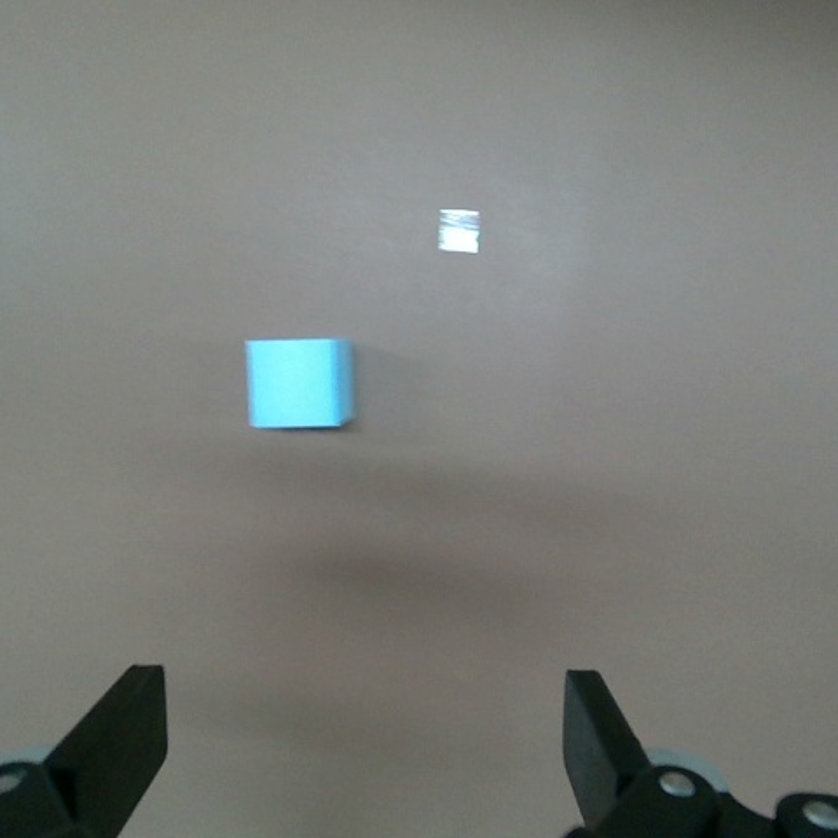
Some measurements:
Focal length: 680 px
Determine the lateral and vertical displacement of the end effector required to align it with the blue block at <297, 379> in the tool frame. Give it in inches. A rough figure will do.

3 inches left, 3 inches up

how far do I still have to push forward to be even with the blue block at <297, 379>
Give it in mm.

about 307 millimeters

